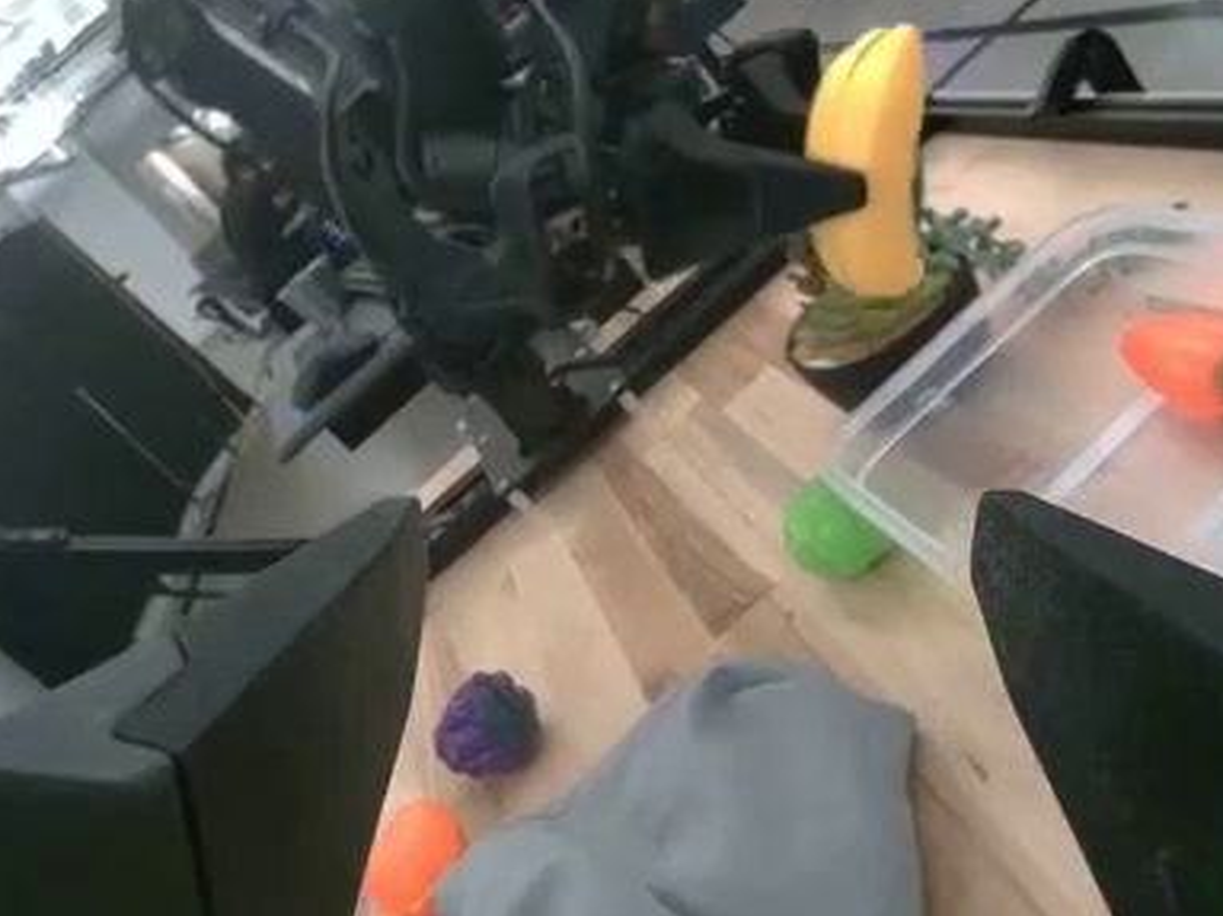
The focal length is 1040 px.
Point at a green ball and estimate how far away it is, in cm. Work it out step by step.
Pixel: (838, 544)
Edge pixels: (791, 498), (863, 570)
Size in pixels = sqrt((863 - 791)^2 + (570 - 498)^2) = 102 px
Real size: about 4.4 cm
Depth = focal length * real size / size in pixels = 1040 * 4.4 / 102 = 44.9 cm
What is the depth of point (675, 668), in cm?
50.2
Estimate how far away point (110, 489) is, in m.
4.265
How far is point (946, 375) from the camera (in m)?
0.436
